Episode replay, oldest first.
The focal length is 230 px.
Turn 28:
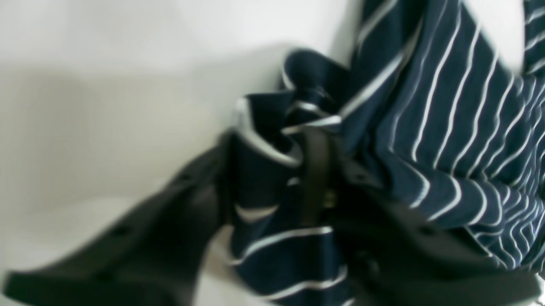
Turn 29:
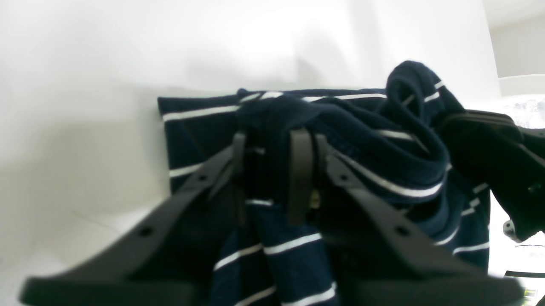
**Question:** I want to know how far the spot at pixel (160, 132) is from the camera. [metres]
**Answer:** 0.12

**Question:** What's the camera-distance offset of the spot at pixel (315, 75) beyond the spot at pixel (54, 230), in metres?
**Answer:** 0.10

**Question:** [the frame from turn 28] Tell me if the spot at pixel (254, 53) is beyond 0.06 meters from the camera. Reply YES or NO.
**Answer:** YES

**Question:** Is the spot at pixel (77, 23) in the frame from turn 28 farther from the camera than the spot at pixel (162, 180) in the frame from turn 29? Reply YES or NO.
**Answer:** NO

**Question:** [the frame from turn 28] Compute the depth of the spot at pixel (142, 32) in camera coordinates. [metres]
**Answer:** 0.09

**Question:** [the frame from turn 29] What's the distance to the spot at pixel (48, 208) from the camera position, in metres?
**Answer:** 0.09

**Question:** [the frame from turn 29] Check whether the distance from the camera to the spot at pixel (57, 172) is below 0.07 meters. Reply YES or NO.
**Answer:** NO

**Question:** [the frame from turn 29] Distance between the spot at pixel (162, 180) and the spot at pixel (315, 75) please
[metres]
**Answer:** 0.14

